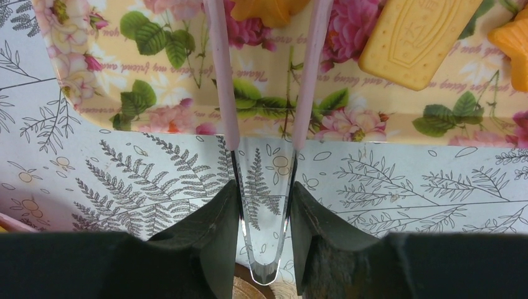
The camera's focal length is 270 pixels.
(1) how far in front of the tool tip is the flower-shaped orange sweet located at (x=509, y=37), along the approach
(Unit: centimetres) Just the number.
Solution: 2.5
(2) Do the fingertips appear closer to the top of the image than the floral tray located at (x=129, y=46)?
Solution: no
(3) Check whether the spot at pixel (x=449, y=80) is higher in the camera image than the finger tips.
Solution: yes
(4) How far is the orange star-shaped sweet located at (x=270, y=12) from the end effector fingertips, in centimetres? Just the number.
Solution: 8.6
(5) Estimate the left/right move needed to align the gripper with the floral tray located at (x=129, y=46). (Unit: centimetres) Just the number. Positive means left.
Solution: 6.8
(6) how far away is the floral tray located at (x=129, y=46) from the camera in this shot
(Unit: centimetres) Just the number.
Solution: 13.3
